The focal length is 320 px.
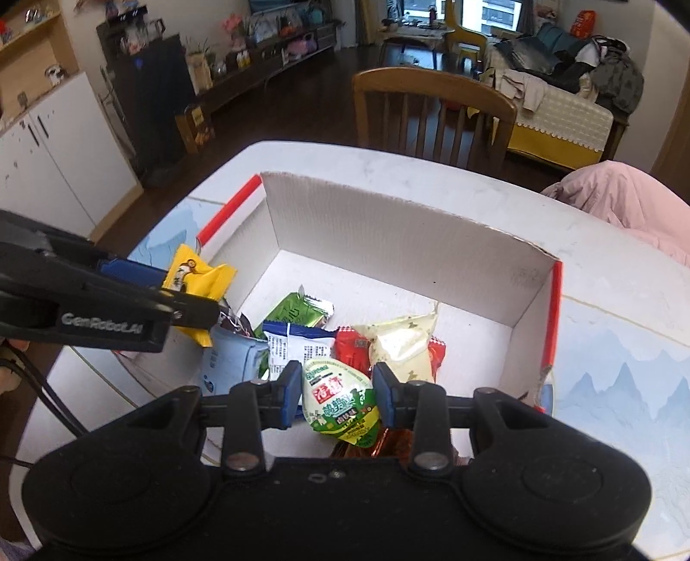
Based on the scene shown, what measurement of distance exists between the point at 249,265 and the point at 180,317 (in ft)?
0.59

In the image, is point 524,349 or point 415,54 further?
point 415,54

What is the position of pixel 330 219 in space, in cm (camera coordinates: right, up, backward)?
(-0.8, 7.0, -29.6)

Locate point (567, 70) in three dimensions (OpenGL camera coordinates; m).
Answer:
(1.373, 1.347, -1.197)

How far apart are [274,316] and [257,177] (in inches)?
5.23

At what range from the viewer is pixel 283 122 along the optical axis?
6.992ft

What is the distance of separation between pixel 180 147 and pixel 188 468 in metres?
2.47

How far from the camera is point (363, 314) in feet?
1.03

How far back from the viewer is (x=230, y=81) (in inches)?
83.81

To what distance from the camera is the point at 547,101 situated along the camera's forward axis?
1181 millimetres

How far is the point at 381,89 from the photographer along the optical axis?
0.73 metres

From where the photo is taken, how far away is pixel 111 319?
0.09 metres

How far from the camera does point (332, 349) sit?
0.879ft

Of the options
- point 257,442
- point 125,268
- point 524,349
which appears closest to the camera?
point 257,442

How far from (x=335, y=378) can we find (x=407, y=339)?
3.38 inches

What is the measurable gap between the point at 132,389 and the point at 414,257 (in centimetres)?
31.9

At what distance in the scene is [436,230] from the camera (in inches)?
9.86

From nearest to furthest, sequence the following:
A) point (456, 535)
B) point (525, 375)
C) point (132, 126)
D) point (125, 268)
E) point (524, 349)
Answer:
point (456, 535) < point (125, 268) < point (525, 375) < point (524, 349) < point (132, 126)

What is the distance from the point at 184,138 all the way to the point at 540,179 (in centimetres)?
236.1

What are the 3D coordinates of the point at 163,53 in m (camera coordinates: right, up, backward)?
(-1.158, 1.579, -1.425)

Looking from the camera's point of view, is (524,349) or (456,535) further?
(524,349)

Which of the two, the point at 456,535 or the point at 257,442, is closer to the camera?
the point at 456,535

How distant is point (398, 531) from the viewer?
4.0 cm
